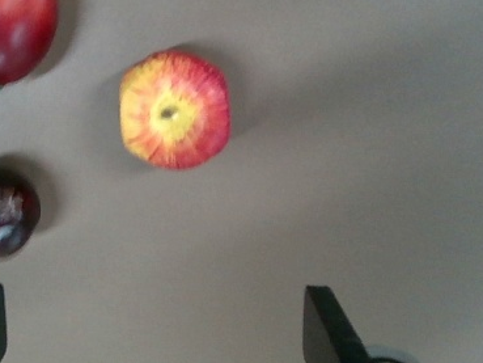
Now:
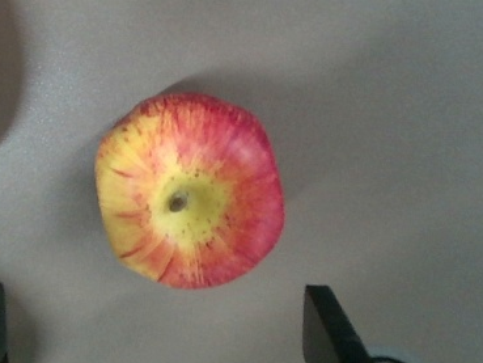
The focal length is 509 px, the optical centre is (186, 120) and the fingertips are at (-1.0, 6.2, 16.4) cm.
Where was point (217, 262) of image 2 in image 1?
[185, 153]
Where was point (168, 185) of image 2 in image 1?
[162, 102]
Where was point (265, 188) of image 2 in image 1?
[219, 112]
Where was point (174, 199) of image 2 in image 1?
[165, 111]
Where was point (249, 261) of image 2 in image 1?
[204, 155]
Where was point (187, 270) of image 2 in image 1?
[166, 155]
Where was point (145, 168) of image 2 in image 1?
[151, 90]
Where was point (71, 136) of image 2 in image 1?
[102, 69]
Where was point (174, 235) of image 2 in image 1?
[162, 132]
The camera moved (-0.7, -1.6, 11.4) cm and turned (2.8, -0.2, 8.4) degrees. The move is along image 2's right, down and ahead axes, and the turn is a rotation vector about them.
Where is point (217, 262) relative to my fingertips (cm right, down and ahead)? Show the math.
Same point in image 1: (185, 153)
Lens distortion: small
Without the rotation = (185, 153) rotated by (-2.8, 0.2, -8.4) degrees = (193, 178)
Parallax in y = 178 - 262 = -84 px
Pixels from centre = 178 - 120 = 58 px
Depth = (focal length * move down - pixels from centre * move ahead) / parallax = (509 * (-1.6) - 58 * 11.4) / (-84) = (-814.4 - 661.2) / (-84) = -1475.6 / (-84) = 17.6 cm
Right of the camera = (x - centre x) * depth / focal length = (217 - 186) * 17.6 / 509 = 1.1 cm
Down from the camera = (y - centre y) * depth / focal length = (262 - 120) * 17.6 / 509 = 4.9 cm
From the fingertips = (right, down, depth) - fingertips = (1.1, 4.9, 17.6) - (-1.0, 6.2, 16.4) = (2.1, -1.3, 1.2) cm
Would the fingertips close on that exact spot? maybe
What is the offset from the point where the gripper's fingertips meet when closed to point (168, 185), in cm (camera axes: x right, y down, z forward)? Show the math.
Same point in image 1: (162, 102)
Lens distortion: small
Without the rotation = (162, 102) rotated by (-2.8, 0.2, -8.4) degrees = (163, 130)
Parallax in y = 130 - 185 = -55 px
Pixels from centre = 130 - 120 = 10 px
Depth = (focal length * move down - pixels from centre * move ahead) / parallax = (509 * (-1.6) - 10 * 11.4) / (-55) = (-814.4 - 114) / (-55) = -928.4 / (-55) = 16.9 cm
Right of the camera = (x - centre x) * depth / focal length = (168 - 186) * 16.9 / 509 = -0.6 cm
Down from the camera = (y - centre y) * depth / focal length = (185 - 120) * 16.9 / 509 = 2.2 cm
From the fingertips = (right, down, depth) - fingertips = (-0.6, 2.2, 16.9) - (-1.0, 6.2, 16.4) = (0.4, -4.0, 0.5) cm
Would the fingertips close on that exact spot? no
